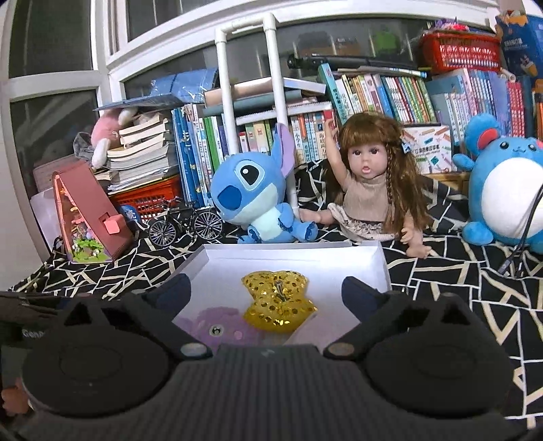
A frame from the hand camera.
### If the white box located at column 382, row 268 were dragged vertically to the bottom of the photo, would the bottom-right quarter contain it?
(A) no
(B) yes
(B)

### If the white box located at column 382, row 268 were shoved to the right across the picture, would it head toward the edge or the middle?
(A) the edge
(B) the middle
(A)

